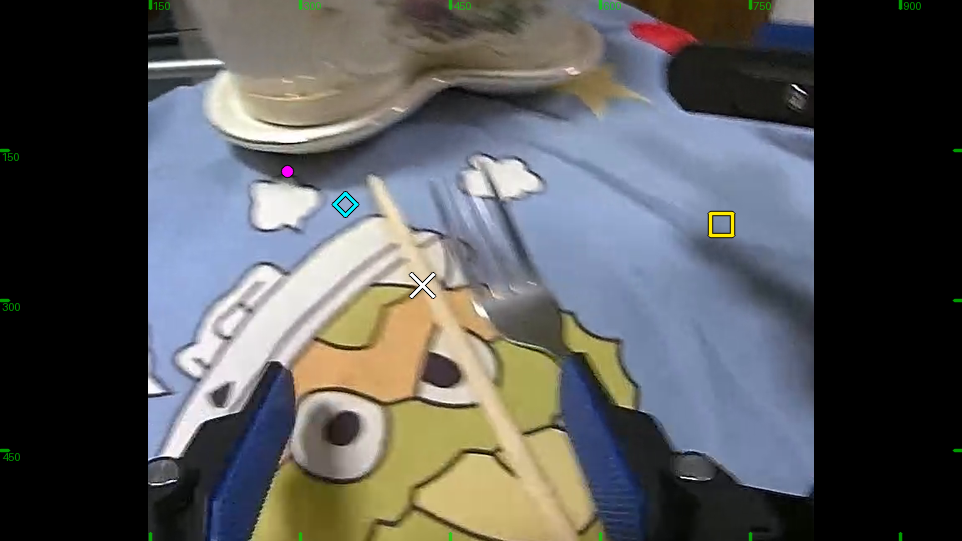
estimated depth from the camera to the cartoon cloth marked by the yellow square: 18.2 centimetres.
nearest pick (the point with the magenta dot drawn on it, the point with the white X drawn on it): The point with the white X drawn on it.
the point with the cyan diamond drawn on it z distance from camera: 18.2 centimetres.
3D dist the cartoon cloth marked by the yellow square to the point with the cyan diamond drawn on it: 14.2 centimetres.
